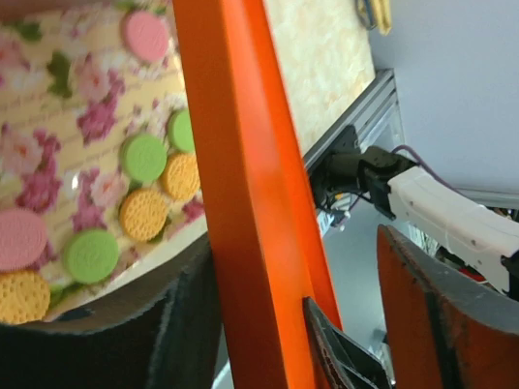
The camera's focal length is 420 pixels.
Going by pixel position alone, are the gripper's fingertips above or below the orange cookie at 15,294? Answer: In the picture, the gripper's fingertips are above the orange cookie at 15,294.
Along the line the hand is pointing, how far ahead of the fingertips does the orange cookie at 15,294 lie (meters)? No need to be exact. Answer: Estimated 0.04 m.
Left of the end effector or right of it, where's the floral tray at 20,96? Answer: The floral tray at 20,96? left.
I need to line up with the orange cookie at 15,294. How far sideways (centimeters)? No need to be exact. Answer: From here, 21 cm left.
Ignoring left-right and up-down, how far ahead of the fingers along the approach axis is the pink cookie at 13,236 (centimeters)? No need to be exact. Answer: Estimated 8 cm.
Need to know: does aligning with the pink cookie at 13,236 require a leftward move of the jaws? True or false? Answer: True
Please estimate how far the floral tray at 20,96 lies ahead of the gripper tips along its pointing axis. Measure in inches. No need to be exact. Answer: 6 in forward.
